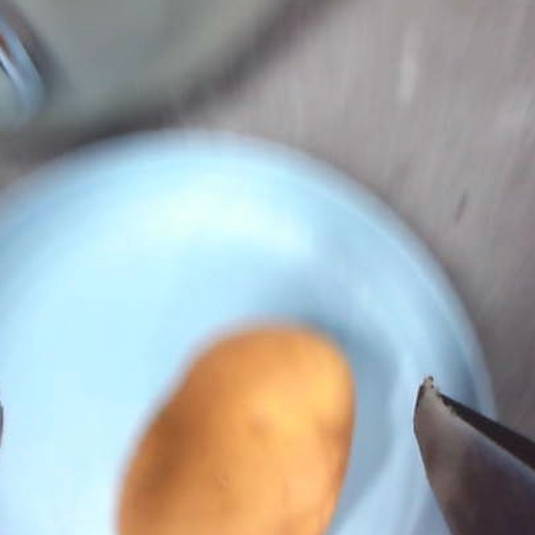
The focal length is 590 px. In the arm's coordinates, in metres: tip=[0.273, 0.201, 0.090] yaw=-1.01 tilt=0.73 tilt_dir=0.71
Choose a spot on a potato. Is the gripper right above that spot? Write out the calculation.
Potato: at (236, 471)
Where the gripper would land: (220, 414)
Error right in the image ≈ 0.004 m
Error up in the image ≈ -0.014 m
Image right, in the arm's axes = (cos(yaw), sin(yaw)) = (cos(-1.01), sin(-1.01)) = (0.532, -0.847)
Image up, in the arm's axes = (-sin(yaw), cos(yaw)) = (0.847, 0.532)
Move = error right · image right + error up · image up = 0.004 · (0.532, -0.847) + (-0.014) · (0.847, 0.532) = (-0.010, -0.011) m
Target = tip + move = (0.273, 0.201) + (-0.010, -0.011) = (0.263, 0.190) m
Length of the move = √((-0.010)² + (-0.011)²) = 0.015 m
Lined up (within 0.02 m)? 0.015 < 0.02, so yes
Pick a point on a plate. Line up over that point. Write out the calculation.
Plate: at (146, 245)
Where the gripper would land: (220, 414)
Error right in the image ≈ -0.034 m
Error up in the image ≈ 0.071 m
Image right, in the arm's axes = (cos(yaw), sin(yaw)) = (cos(-1.01), sin(-1.01)) = (0.532, -0.847)
Image up, in the arm's axes = (-sin(yaw), cos(yaw)) = (0.847, 0.532)
Move = error right · image right + error up · image up = -0.034 · (0.532, -0.847) + 0.071 · (0.847, 0.532) = (0.042, 0.067) m
Target = tip + move = (0.273, 0.201) + (0.042, 0.067) = (0.315, 0.268) m
Length of the move = √(0.042² + 0.067²) = 0.079 m
Already lined up (within 0.02 m)? 0.079 ≥ 0.02, so no
